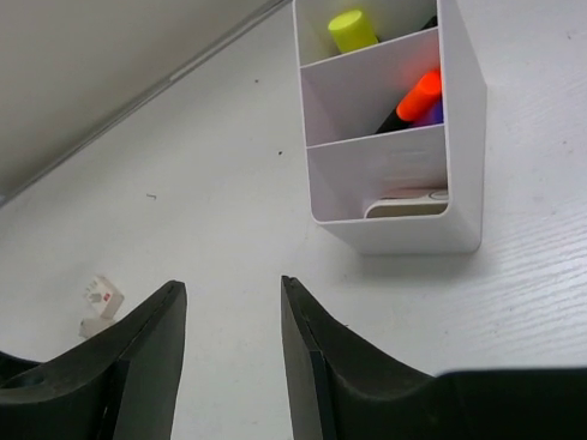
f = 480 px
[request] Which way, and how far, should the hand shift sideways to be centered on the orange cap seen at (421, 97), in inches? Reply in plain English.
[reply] The lateral offset of the orange cap seen at (421, 97) from the gripper fingertips is 4.4 inches to the right.
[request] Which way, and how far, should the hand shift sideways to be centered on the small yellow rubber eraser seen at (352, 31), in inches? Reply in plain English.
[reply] The lateral offset of the small yellow rubber eraser seen at (352, 31) from the gripper fingertips is 3.0 inches to the right.
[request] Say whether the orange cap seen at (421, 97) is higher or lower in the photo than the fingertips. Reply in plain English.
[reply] In the photo, the orange cap seen at (421, 97) appears higher than the fingertips.
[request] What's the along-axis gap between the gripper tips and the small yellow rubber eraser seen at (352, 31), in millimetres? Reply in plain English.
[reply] The axial distance from the jaws to the small yellow rubber eraser seen at (352, 31) is 226 millimetres.
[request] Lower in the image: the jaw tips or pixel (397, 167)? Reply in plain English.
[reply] In the image, the jaw tips appear lower than pixel (397, 167).
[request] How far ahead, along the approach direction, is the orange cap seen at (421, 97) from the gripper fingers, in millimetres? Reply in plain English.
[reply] The remaining forward travel before the fingers are even with the orange cap seen at (421, 97) is 167 millimetres.
